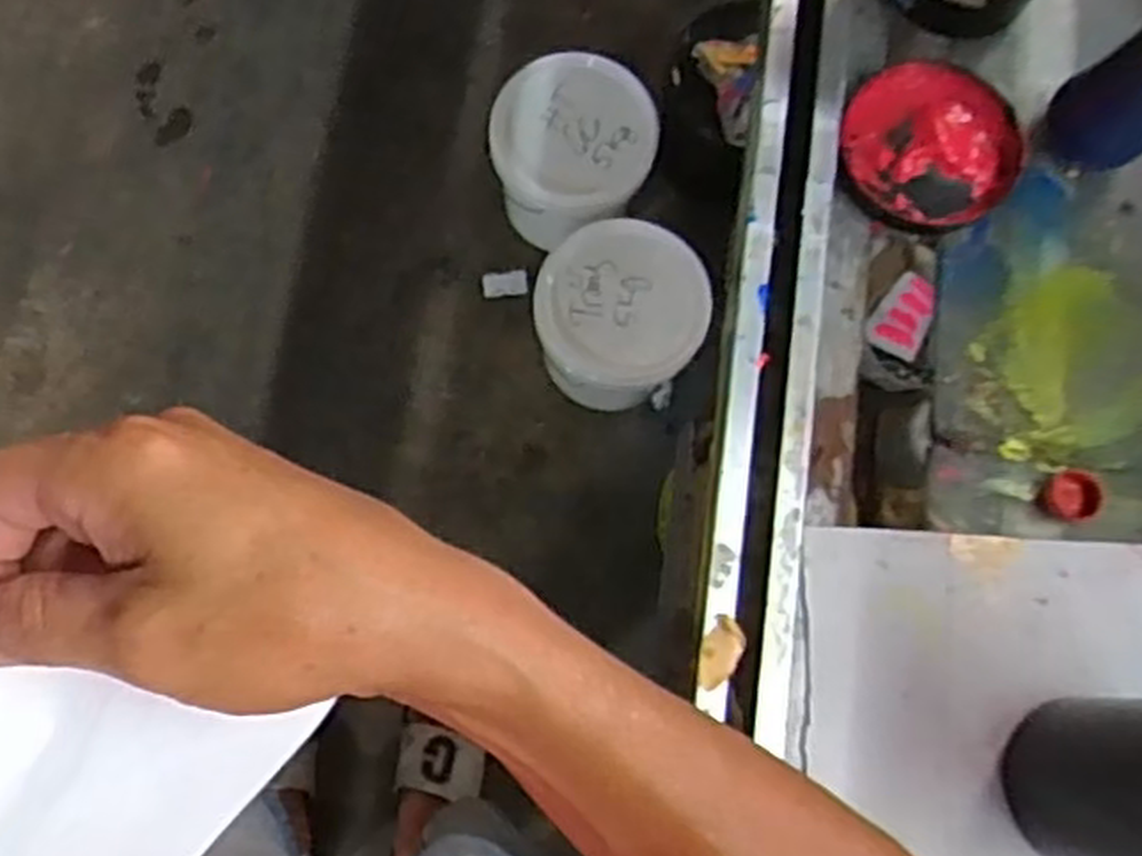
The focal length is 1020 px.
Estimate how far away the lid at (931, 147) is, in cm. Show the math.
Opposite edges: (839, 146), (1024, 146)
Physical span: about 11.7 cm
Apparent span = 1024 - 839 = 185 px
Distance = focal length * physical span / apparent span = 1020 * 11.7 / 185 = 64.5 cm
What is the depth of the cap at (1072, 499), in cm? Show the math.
Opposite edges: (1041, 497), (1104, 497)
Physical span: about 3.7 cm
Apparent span = 1104 - 1041 = 63 px
Distance = focal length * physical span / apparent span = 1020 * 3.7 / 63 = 59.9 cm
